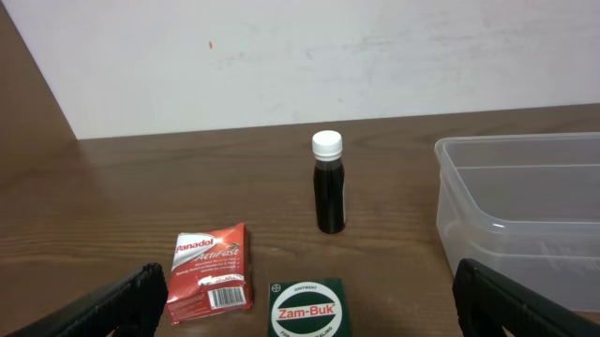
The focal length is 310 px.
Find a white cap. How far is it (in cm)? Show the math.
Position in the image: (325, 139)
Edges: (327, 130), (327, 160)
Apparent size = 160 - 130 = 30 px
True size: about 3.2 cm
Distance = focal length * true size / apparent size = 310 * 3.2 / 30 = 33.1 cm
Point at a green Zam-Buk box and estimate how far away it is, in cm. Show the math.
Position in the image: (307, 303)
Edges: (270, 307), (346, 307)
Apparent size = 346 - 270 = 76 px
True size: about 6.1 cm
Distance = focal length * true size / apparent size = 310 * 6.1 / 76 = 24.9 cm
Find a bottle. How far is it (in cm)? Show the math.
Position in the image: (328, 178)
Edges: (313, 182), (343, 181)
Apparent size = sqrt((343 - 313)^2 + (182 - 181)^2) = 30 px
True size: about 3.1 cm
Distance = focal length * true size / apparent size = 310 * 3.1 / 30 = 32.0 cm
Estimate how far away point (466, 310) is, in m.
0.088
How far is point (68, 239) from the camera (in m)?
0.383
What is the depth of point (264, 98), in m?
0.603
